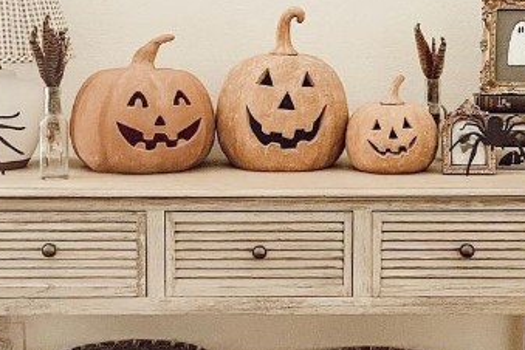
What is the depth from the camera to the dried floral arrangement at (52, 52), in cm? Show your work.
Opposite edges: (41, 22), (62, 83)
Real span across the view ≈ 12.5 cm
Apparent span = sqrt((62 - 41)^2 + (83 - 22)^2) = 65 px
Focal length ≈ 1050 px
Distance = focal length * real span / apparent span = 1050 * 12.5 / 65 = 201.9 cm
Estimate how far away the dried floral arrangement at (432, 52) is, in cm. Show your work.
Opposite edges: (419, 23), (428, 80)
Real span across the view ≈ 12.0 cm
Apparent span = sqrt((428 - 419)^2 + (80 - 23)^2) = 58 px
Distance = focal length * real span / apparent span = 1050 * 12.0 / 58 = 217.2 cm
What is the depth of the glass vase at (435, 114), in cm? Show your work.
Opposite edges: (429, 78), (439, 162)
Real span across the view ≈ 17.7 cm
Apparent span = sqrt((439 - 429)^2 + (162 - 78)^2) = 85 px
Distance = focal length * real span / apparent span = 1050 * 17.7 / 85 = 218.6 cm
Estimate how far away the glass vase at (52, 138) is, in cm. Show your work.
Opposite edges: (53, 87), (53, 177)
Real span across the view ≈ 17.7 cm
Apparent span = 177 - 87 = 90 px
Distance = focal length * real span / apparent span = 1050 * 17.7 / 90 = 206.5 cm
